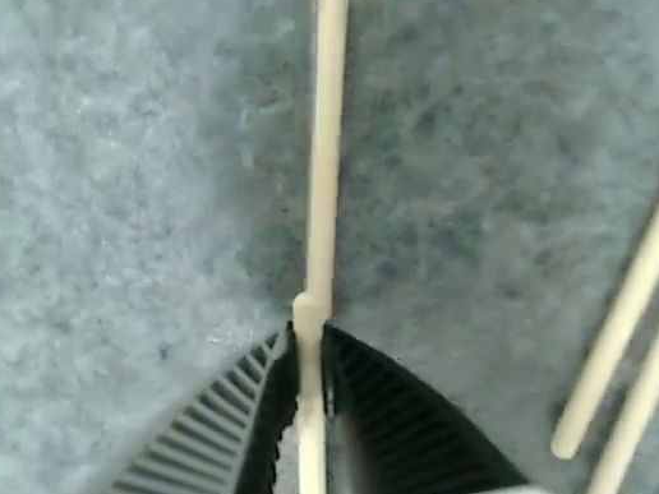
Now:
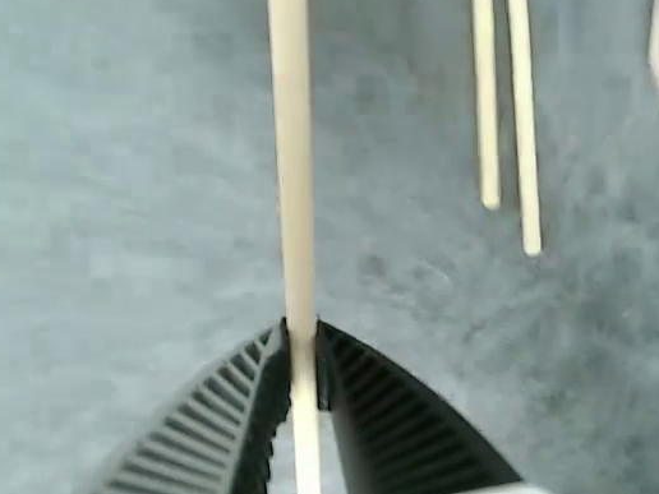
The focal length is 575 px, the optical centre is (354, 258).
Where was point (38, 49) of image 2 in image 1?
out of view
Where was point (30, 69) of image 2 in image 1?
out of view
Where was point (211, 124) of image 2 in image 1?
[189, 138]
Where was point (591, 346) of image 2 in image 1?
out of view
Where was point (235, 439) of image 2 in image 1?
on the gripper
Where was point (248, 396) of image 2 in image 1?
on the gripper
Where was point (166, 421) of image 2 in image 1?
on the gripper
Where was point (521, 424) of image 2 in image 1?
out of view
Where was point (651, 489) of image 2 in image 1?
out of view
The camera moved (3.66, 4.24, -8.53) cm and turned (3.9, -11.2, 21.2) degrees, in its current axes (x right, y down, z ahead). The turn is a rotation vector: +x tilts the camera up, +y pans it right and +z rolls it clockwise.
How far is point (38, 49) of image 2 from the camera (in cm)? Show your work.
Match in image 1: out of view, so can't triangulate
Depth by eye: about 21.5 cm
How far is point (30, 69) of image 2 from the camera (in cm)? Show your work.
Match in image 1: out of view, so can't triangulate
Depth by eye: about 21.8 cm
